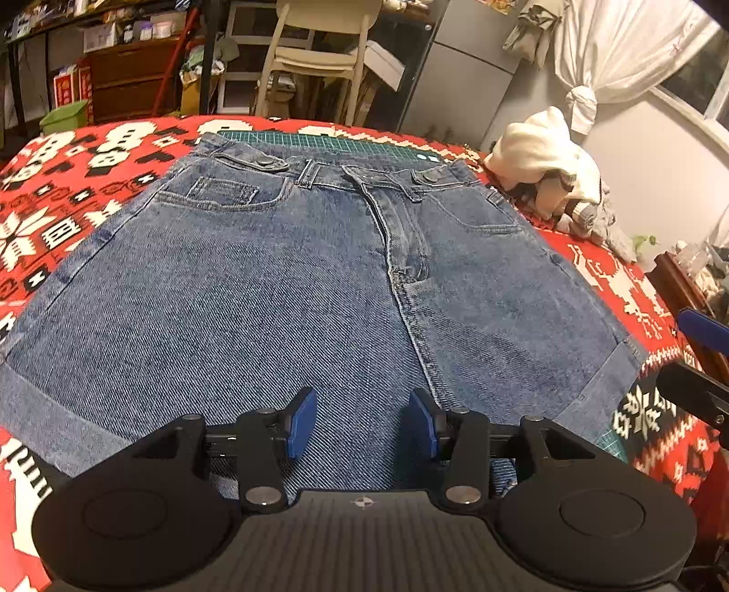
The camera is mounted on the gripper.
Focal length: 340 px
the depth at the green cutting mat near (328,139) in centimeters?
38.2 cm.
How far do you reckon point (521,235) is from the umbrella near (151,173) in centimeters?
Umbrella not visible.
